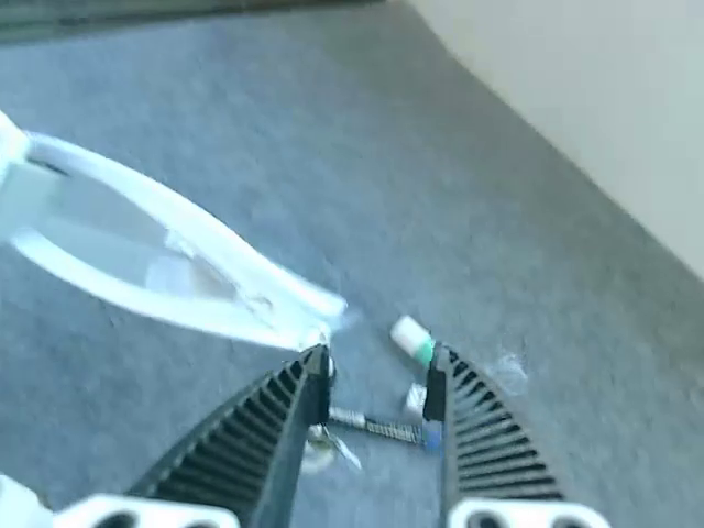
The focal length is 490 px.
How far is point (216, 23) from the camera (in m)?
0.57
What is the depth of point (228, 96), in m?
0.49
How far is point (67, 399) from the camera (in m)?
0.30
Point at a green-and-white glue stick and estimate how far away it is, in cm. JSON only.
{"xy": [413, 338], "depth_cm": 33.9}
